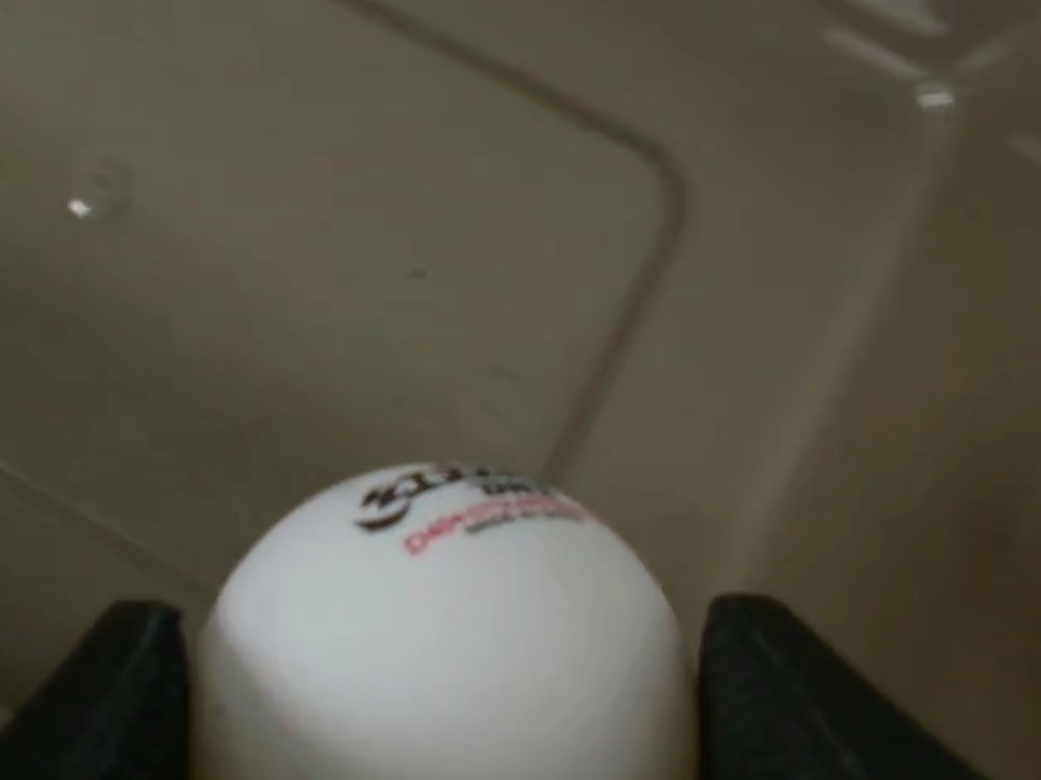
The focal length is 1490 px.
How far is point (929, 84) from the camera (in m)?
0.25
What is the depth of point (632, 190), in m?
0.25
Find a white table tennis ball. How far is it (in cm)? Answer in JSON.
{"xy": [442, 751], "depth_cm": 9.5}
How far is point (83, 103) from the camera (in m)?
0.25
